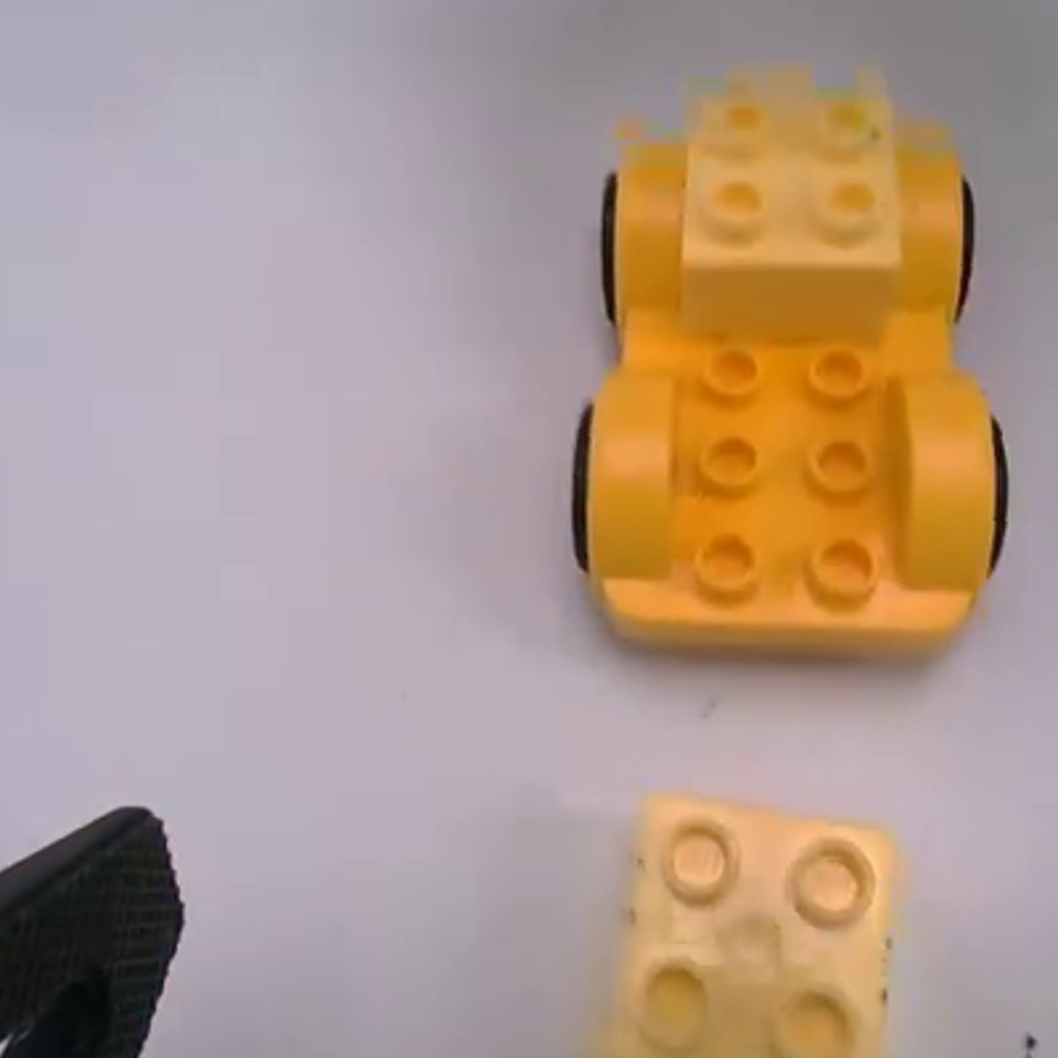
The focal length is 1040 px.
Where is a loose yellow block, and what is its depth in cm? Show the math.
Location: (749, 958)
Edges: (621, 953), (891, 968)
Apparent size = √((891 - 621)² + (968 - 953)²) = 270 px
Actual size ≈ 3.2 cm
Depth = focal length × actual size / apparent size = 1040 × 3.2 / 270 = 12.3 cm
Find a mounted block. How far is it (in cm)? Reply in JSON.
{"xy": [789, 252], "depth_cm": 14.8}
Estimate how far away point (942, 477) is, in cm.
13.8
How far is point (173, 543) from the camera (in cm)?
17.3
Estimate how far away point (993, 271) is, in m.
0.19
